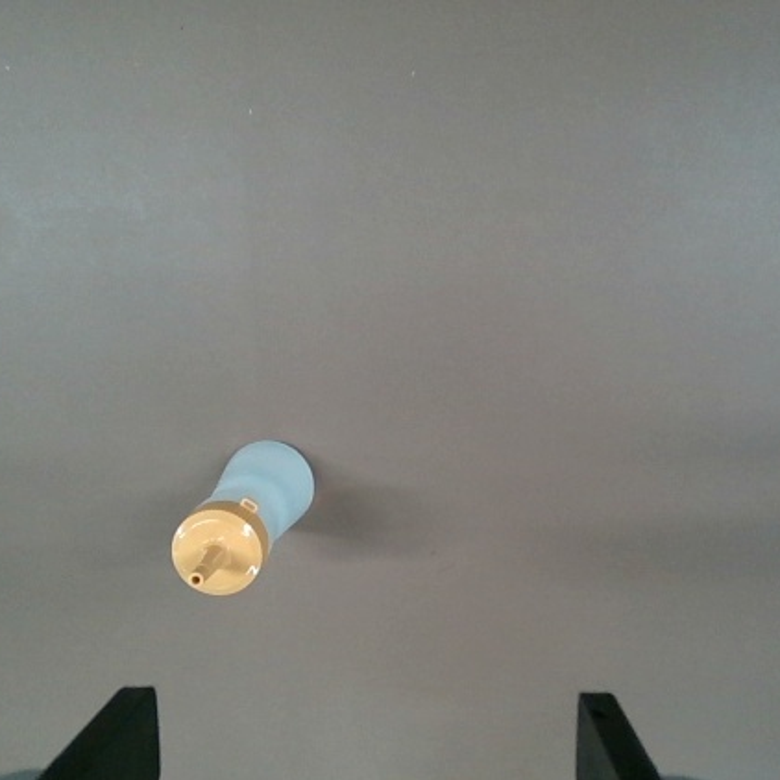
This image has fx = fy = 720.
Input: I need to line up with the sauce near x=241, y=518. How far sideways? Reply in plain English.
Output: The side-to-side move that centers the gripper on the sauce near x=241, y=518 is 9.0 centimeters left.
